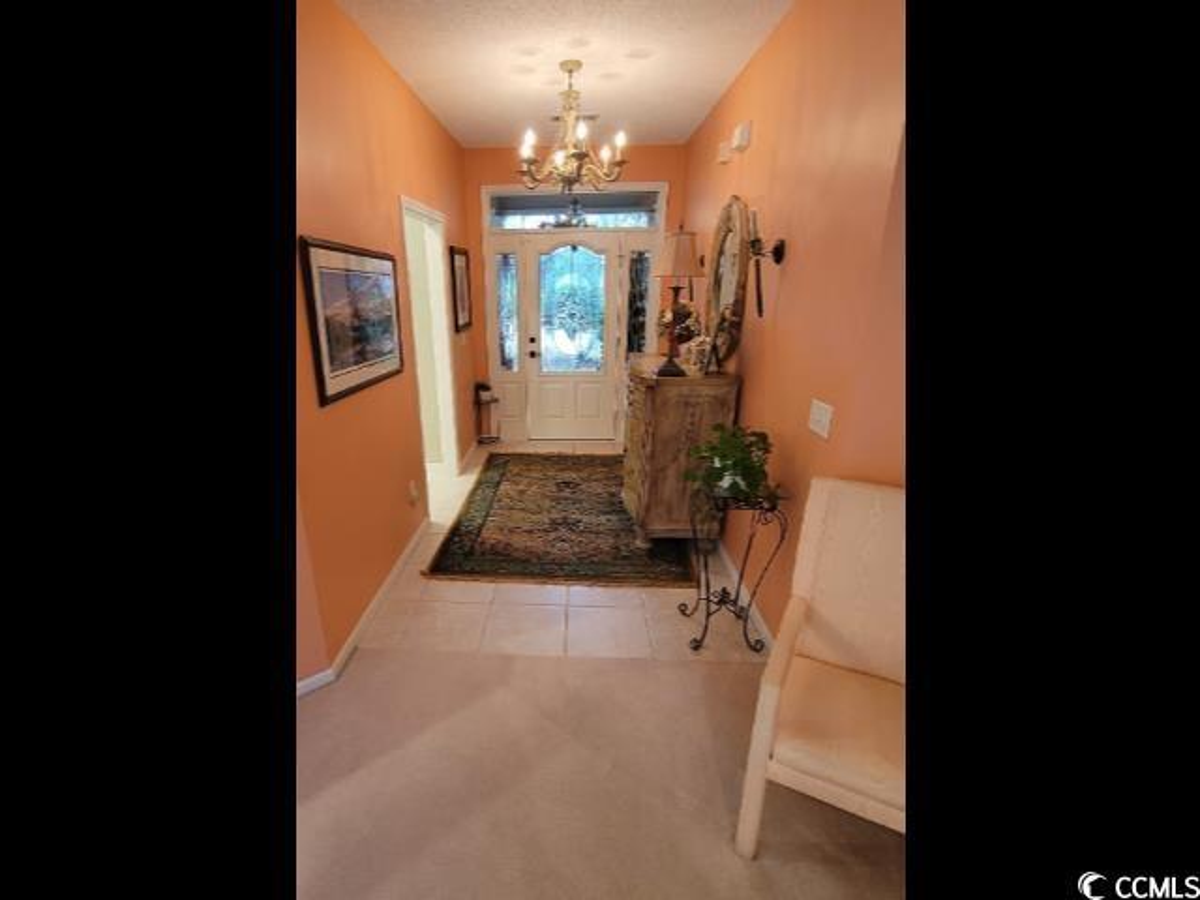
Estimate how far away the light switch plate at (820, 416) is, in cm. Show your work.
Opposite edges: (823, 400), (817, 436)
True size ~ 12.5 cm
Apparent size = sqrt((823 - 817)**2 + (436 - 400)**2) = 36 px
Focal length ~ 510 px
Depth = focal length * true size / apparent size = 510 * 12.5 / 36 = 177.1 cm
